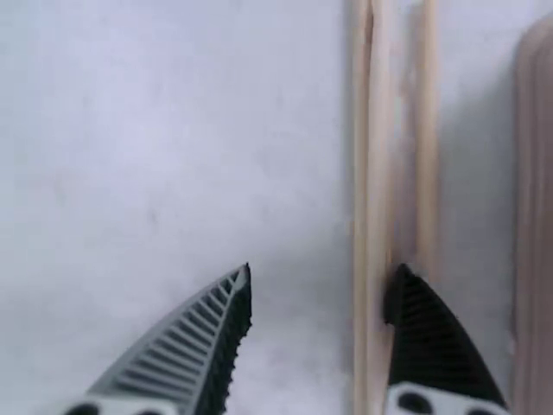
Quick sanity check: pixel [534, 105] more than 60 mm out from the camera? (yes/no)
Answer: yes
Depth-wise, pixel [226, 313] or pixel [186, 284]: which comes first? Tell me briefly.
Answer: I'd say pixel [226, 313].
Could you estimate how far pixel [404, 14] is from the camera? Measure in mm. Tell me briefly.
Answer: The depth is 119 mm.
What distance is there between pixel [245, 141] and pixel [404, 14]? Measure in mm. Tell me briefly.
Answer: Straight line: 62 mm.
Estimate depth: pixel [94, 161]. Measure in mm. Tell me briefly.
Answer: Estimated at 126 mm.
